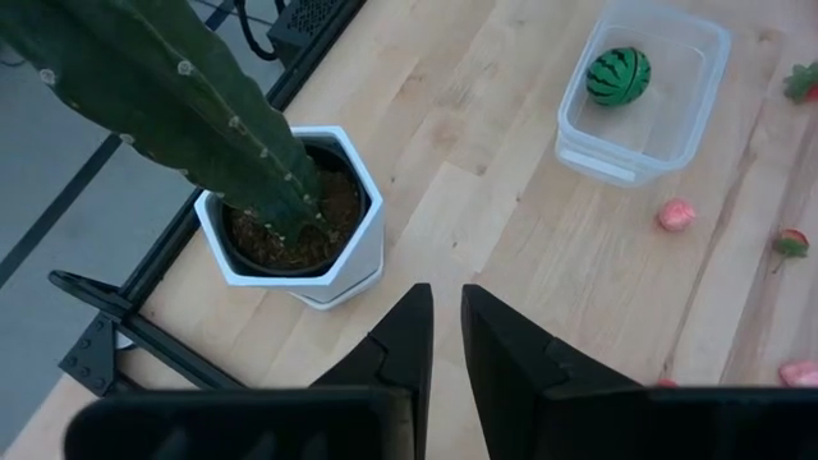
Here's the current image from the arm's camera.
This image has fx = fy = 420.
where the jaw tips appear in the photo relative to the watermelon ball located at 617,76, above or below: below
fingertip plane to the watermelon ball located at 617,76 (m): 0.371
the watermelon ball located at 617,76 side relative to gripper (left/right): right
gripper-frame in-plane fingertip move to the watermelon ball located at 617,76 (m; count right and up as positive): (0.207, 0.065)
